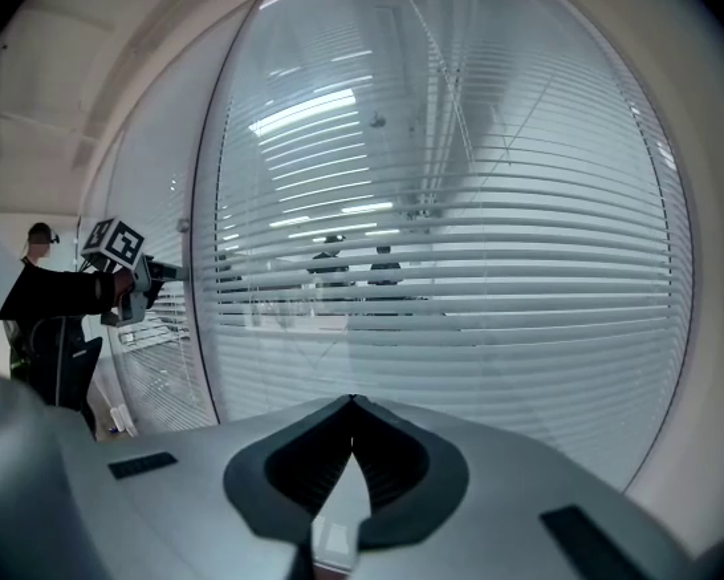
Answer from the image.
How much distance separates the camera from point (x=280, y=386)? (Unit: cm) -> 30.8 cm
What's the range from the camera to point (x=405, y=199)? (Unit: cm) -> 24.4 cm
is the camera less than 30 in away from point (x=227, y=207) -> Yep
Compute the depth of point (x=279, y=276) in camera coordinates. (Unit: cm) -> 29.6 cm
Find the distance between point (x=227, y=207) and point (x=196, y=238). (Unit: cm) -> 10.8 cm
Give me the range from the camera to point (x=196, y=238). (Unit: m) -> 0.342 m
